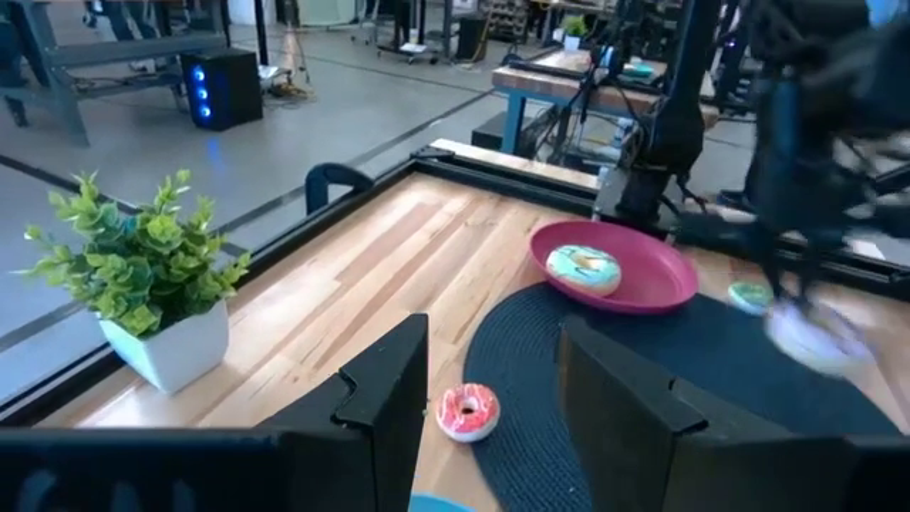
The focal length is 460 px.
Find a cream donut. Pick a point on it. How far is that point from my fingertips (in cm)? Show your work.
Where the fingertips would meet: at (500, 340), depth ≈ 11.0 cm
Cream donut: at (469, 404), depth ≈ 36.6 cm
Forward = object depth - fingertip depth = 36.6 - 11.0 = 25.6 cm
Right of the fingertips ≈ -0.1 cm
Down from the fingertips ≈ 9.6 cm
Distance = √(forward² + right² + down²) = √(25.6² + (-0.1)² + 9.6²) = 27.3 cm
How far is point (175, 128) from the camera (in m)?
3.566
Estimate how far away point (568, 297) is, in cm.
53.8
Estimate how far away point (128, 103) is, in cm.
399.6
